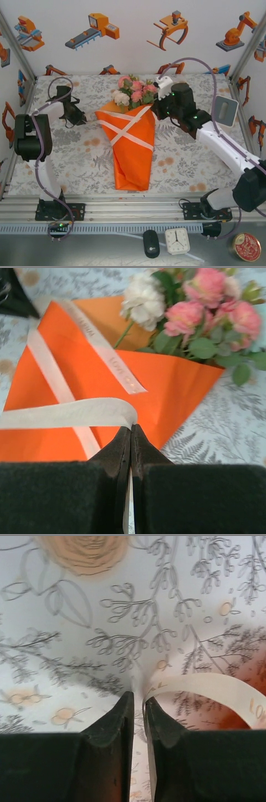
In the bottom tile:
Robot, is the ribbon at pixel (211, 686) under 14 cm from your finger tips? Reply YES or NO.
YES

